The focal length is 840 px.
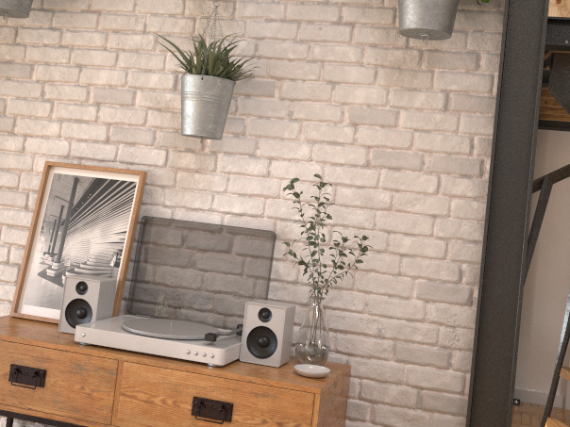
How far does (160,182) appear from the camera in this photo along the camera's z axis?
3.10 metres

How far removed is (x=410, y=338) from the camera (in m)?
2.83

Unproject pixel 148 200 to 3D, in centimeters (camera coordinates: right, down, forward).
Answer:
(-50, -5, 311)

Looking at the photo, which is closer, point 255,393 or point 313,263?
point 255,393

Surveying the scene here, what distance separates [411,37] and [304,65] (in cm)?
42

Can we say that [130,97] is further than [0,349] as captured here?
Yes

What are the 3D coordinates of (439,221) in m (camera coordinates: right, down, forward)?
(0.52, 0.02, 2.81)

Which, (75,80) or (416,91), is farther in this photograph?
(75,80)

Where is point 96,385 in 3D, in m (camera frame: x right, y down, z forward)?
(-0.58, 0.53, 2.64)

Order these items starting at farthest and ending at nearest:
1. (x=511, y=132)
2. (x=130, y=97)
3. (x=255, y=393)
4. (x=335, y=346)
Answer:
(x=130, y=97)
(x=335, y=346)
(x=511, y=132)
(x=255, y=393)

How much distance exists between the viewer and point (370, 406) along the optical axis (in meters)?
2.87

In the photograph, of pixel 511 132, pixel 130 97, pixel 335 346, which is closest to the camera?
pixel 511 132

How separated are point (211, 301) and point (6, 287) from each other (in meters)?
0.85

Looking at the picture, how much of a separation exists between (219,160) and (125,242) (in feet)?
1.47

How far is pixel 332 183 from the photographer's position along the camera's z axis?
291 centimetres

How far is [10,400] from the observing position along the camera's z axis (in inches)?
107

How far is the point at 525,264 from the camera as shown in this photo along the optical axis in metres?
2.64

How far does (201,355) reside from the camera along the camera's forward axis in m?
2.59

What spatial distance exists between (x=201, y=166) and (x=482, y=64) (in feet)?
3.49

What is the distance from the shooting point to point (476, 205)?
2.77 m

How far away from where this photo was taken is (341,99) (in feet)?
9.54

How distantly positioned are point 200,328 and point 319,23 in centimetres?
114

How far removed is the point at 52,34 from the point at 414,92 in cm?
144
